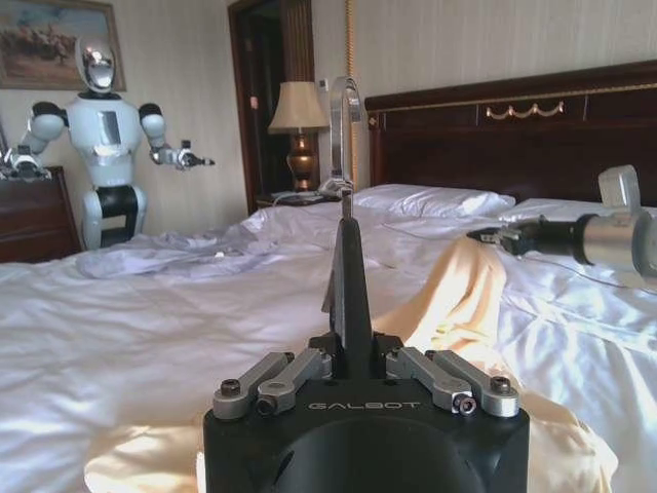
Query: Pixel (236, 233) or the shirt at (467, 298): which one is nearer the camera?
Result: The shirt at (467, 298).
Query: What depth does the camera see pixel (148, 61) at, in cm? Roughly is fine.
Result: ~324 cm.
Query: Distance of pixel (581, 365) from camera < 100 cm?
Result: Yes.
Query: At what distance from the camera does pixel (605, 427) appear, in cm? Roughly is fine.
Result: ~55 cm.
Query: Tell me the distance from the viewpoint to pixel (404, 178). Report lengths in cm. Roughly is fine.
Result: ~242 cm.
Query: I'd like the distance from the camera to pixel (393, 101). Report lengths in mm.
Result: ~2332 mm.
